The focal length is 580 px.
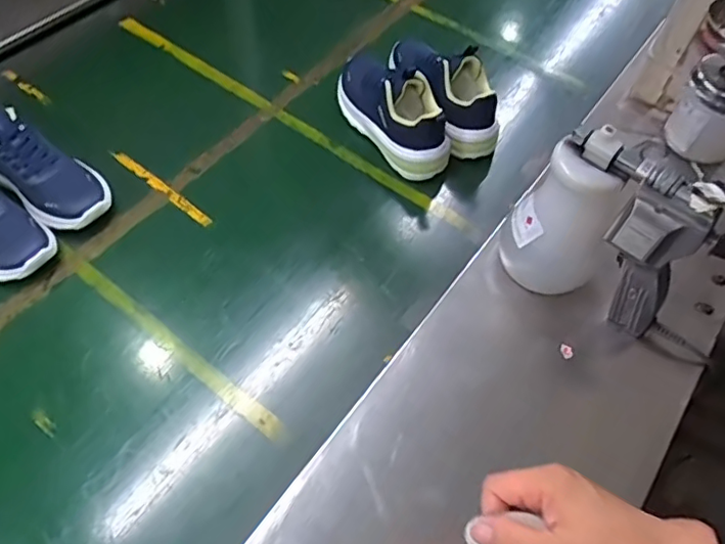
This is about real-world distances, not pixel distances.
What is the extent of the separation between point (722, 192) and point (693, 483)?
3.293 feet

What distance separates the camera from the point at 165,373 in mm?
611

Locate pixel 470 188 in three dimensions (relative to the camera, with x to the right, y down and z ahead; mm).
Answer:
(155, -119, 825)

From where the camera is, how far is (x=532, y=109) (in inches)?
34.79

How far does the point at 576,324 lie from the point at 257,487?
38.8cm

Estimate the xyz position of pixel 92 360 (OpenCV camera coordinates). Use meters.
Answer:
(-0.288, 0.094, 0.615)

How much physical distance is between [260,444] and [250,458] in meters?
0.017

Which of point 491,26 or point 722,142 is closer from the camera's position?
point 722,142

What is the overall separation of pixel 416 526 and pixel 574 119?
638mm

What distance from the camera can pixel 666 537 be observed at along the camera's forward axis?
0.320 m

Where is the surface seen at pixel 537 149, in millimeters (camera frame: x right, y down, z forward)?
(251, -175, 825)

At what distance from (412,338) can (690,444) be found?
3.152 feet

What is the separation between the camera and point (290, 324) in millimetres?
653

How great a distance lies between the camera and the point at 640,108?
83.7cm

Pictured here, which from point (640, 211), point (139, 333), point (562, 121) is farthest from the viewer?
point (562, 121)

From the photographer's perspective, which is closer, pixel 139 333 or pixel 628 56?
pixel 139 333

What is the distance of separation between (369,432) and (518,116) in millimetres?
553

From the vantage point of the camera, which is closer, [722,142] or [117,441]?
[117,441]

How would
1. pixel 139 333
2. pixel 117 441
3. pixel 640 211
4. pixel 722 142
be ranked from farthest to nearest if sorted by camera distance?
1. pixel 722 142
2. pixel 139 333
3. pixel 117 441
4. pixel 640 211

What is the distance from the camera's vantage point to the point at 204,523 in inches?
20.86

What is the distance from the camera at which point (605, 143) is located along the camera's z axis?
52.7 centimetres

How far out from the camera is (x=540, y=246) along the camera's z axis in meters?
0.618

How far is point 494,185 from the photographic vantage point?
32.56 inches
